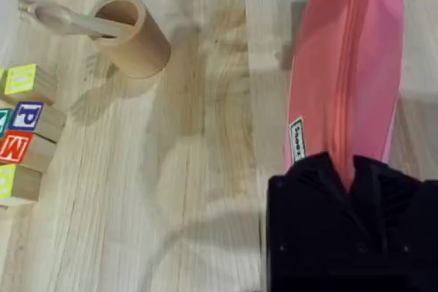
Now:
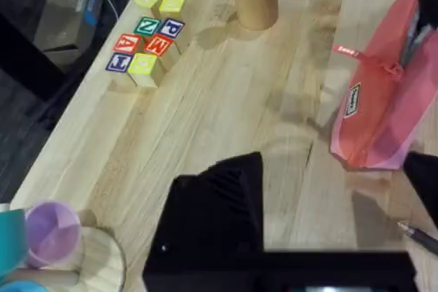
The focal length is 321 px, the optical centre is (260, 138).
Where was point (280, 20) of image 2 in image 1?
[175, 53]
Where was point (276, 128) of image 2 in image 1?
[207, 211]
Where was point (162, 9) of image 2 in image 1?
[9, 91]
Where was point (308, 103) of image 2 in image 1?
[240, 164]
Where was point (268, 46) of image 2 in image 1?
[168, 95]
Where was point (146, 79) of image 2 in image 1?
[12, 200]
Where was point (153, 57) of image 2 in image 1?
[11, 167]
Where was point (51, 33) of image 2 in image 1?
out of view
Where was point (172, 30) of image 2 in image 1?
[28, 118]
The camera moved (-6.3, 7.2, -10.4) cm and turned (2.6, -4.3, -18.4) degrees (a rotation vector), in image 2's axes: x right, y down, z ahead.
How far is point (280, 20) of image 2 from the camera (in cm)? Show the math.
Match in image 1: (175, 53)
Lens distortion: small
With the camera's turn undone = (175, 53) rotated by (-2.6, 4.3, 18.4) degrees = (229, 51)
Disparity in x = 229 - 280 = -51 px
Pixels from centre = 229 - 260 = -31 px
Depth = (focal length × move right - pixels from centre × move ahead) / disparity = (321 × (-6.3) - (-31) × (-10.4)) / (-51) = (-2022.3 - 322.4) / (-51) = -2344.7 / (-51) = 46.0 cm
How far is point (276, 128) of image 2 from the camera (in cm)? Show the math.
Match in image 1: (207, 211)
Lens distortion: small
With the camera's turn undone = (207, 211) rotated by (-2.6, 4.3, 18.4) degrees = (208, 209)
Disparity in y = 209 - 128 = 81 px
Pixels from centre = 209 - 138 = 71 px
Depth = (focal length × move down - pixels from centre × move ahead) / disparity = (321 × 7.2 - 71 × (-10.4)) / 81 = (2311.2 - (-738.4)) / 81 = 3049.6 / 81 = 37.6 cm
